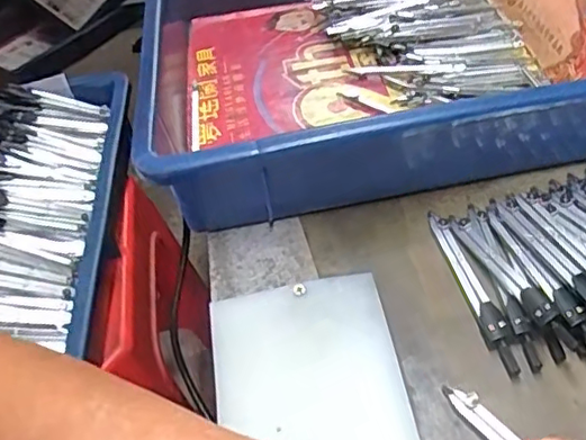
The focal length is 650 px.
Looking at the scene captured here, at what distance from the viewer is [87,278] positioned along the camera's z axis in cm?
56.7

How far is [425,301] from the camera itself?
36.4 cm

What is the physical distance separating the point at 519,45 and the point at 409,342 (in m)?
0.276

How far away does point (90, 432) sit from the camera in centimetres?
25.7

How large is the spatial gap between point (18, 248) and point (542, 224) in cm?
41.9

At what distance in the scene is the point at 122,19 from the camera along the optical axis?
5.453ft

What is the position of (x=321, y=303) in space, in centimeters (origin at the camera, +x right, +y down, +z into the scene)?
(1.6, 4.6, 36.3)

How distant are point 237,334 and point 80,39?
1.510 m

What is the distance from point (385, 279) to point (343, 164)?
7.2 centimetres

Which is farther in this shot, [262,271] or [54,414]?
[262,271]

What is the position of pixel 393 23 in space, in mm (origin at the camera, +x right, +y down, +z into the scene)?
(80, -157, 499)

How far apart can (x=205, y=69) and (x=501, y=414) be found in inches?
13.86

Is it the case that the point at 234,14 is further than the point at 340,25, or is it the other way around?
the point at 234,14

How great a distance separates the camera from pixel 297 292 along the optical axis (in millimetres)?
371

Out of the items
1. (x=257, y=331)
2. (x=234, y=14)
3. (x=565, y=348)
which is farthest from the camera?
(x=234, y=14)

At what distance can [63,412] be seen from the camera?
26.1 cm

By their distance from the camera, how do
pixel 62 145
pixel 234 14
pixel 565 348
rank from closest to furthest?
1. pixel 565 348
2. pixel 234 14
3. pixel 62 145

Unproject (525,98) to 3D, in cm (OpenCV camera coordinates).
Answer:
(13.4, -7.0, 35.6)

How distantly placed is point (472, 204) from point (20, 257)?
368 mm

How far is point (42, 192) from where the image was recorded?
0.610m

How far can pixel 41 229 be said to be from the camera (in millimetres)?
584

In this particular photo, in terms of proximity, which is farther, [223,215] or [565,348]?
[223,215]

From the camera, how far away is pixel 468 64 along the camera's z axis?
477 millimetres
